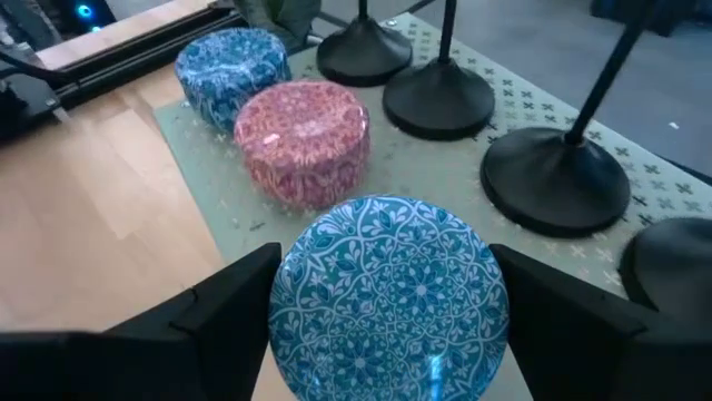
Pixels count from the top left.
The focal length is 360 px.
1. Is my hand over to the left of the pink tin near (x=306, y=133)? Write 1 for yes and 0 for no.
0
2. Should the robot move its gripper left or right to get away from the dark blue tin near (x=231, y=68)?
right
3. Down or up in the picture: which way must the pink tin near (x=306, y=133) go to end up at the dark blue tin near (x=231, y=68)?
up
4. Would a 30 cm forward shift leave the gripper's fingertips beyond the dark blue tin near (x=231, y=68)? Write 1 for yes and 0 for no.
1
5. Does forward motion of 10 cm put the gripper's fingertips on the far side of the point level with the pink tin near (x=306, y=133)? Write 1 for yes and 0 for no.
1
